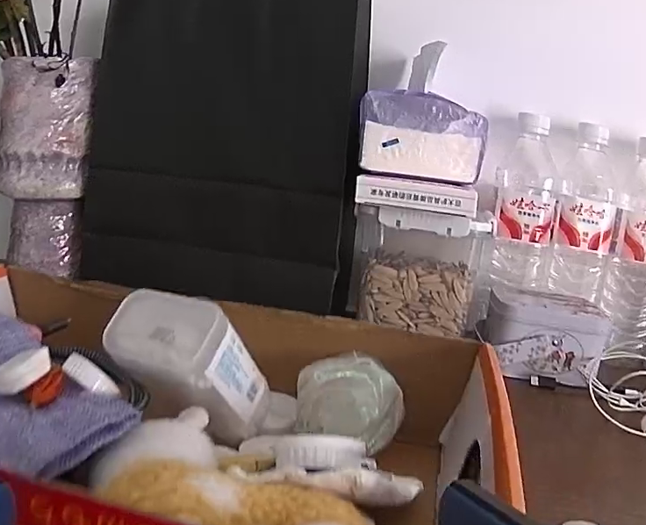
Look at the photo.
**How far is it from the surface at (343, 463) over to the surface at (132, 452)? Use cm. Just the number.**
8.9

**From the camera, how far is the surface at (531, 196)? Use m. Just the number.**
0.605

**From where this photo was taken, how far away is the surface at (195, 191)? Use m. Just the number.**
0.596

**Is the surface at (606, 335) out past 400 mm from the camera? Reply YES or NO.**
YES

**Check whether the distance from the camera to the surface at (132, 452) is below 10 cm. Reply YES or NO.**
NO

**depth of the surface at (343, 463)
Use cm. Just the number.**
26.8

